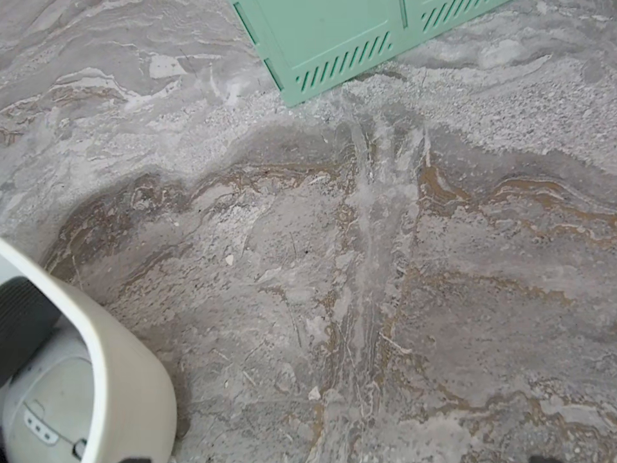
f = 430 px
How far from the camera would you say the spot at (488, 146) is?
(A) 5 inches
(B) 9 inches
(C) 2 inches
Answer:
B
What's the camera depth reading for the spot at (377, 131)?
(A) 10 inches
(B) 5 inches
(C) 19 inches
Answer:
A
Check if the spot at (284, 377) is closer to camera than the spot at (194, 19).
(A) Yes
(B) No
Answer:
A
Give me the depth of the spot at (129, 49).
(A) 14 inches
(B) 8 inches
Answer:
A
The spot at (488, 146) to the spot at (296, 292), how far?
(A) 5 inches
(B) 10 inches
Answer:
A
